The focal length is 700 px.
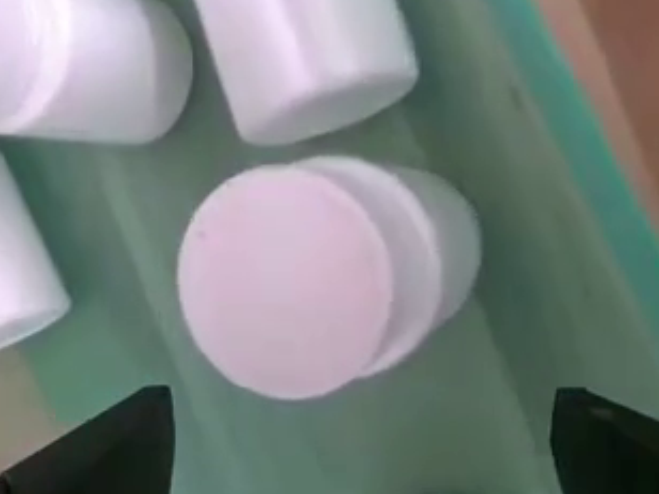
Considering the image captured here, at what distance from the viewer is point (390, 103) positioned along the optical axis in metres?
0.155

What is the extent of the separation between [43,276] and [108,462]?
0.121 m

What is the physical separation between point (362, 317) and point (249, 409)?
0.099m

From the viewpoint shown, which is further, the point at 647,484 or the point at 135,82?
the point at 135,82

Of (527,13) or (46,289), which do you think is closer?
(527,13)

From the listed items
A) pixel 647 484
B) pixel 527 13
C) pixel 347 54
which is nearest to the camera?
pixel 647 484

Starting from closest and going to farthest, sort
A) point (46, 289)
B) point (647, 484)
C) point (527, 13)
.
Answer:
1. point (647, 484)
2. point (527, 13)
3. point (46, 289)

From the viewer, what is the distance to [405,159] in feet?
0.545

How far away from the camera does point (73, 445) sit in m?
0.081

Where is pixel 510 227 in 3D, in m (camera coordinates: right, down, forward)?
(0.041, -0.004, 0.159)

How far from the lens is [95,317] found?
204mm

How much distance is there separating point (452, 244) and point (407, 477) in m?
0.074

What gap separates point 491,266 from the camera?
16.1 centimetres

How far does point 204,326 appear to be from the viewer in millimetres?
107

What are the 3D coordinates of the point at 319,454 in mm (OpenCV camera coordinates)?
(-3, 55, 181)

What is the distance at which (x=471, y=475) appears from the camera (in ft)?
0.546

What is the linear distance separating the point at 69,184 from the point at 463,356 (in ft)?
0.404

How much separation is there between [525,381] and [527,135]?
0.183 feet

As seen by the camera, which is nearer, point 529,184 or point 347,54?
point 347,54

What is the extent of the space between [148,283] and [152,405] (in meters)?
0.105

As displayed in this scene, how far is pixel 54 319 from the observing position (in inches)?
7.81

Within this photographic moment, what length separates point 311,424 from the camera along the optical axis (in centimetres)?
18.1

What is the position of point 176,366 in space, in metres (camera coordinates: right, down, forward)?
(-0.044, 0.034, 0.195)
